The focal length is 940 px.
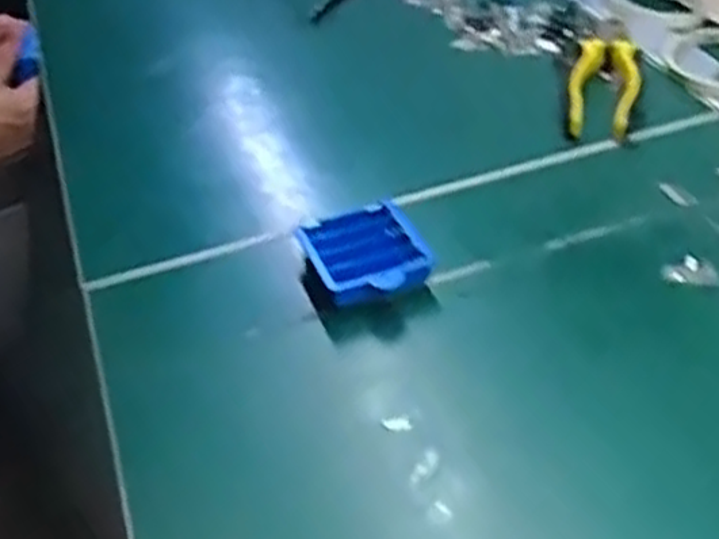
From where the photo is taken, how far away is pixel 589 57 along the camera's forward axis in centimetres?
69.7

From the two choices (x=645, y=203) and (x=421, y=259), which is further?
(x=645, y=203)

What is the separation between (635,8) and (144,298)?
452 millimetres

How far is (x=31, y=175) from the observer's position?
840 mm

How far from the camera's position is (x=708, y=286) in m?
0.53

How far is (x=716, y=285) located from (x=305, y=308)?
0.752 feet

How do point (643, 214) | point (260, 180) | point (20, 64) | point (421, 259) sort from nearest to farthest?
point (421, 259), point (643, 214), point (260, 180), point (20, 64)

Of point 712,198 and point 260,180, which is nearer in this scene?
point 712,198

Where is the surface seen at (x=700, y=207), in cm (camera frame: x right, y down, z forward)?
(20.9, -3.8, 58.3)

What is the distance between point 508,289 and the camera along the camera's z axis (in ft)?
1.76

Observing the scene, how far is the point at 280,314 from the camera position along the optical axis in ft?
1.73

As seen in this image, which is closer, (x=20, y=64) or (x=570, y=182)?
(x=570, y=182)

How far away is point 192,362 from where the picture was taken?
527mm

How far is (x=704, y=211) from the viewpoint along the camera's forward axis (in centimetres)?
58.1

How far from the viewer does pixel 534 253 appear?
1.822 feet

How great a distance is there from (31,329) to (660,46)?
610 mm

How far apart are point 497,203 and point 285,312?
16.7 cm

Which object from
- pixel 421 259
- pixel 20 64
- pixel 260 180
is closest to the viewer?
pixel 421 259

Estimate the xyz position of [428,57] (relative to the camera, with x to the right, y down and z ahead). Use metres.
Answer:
(0.056, -0.174, 0.765)

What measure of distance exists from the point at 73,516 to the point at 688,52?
0.75m

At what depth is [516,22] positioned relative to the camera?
2.524ft

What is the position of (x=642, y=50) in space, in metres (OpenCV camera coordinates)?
(0.214, -0.166, 0.714)

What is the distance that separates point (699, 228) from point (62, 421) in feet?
2.17
